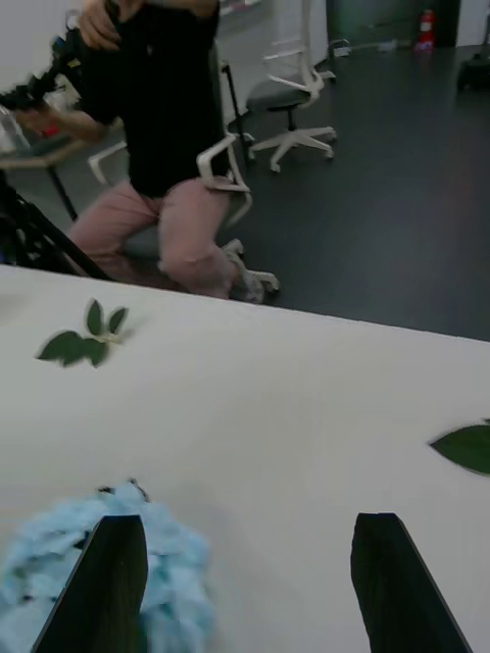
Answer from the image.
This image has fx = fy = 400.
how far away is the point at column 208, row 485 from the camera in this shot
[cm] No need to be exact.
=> Roughly 39 centimetres from the viewpoint.
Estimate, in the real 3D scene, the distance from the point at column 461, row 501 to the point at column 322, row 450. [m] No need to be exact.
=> 0.12 metres or so.
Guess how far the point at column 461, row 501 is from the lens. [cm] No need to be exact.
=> 33 centimetres from the camera.
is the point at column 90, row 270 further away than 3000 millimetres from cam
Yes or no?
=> No
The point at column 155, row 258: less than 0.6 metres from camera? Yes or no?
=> No
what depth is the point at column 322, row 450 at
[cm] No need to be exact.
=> It's roughly 39 centimetres from the lens.
